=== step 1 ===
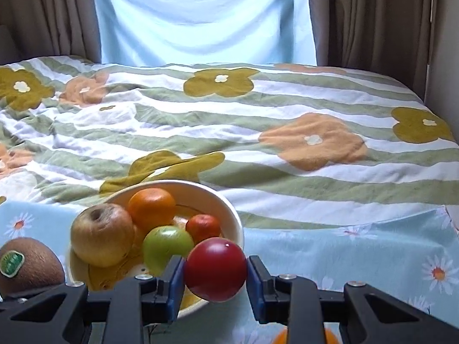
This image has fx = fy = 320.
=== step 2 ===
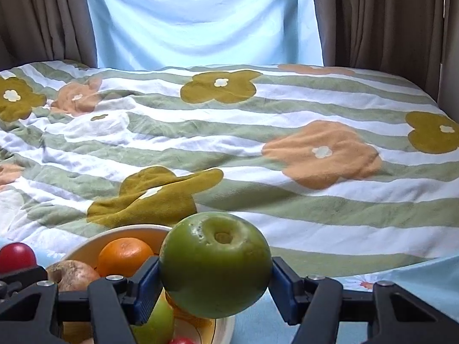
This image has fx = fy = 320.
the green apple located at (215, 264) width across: 4.6 cm
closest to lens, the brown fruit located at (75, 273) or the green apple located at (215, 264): The green apple
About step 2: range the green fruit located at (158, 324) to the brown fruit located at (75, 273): 8.8 cm
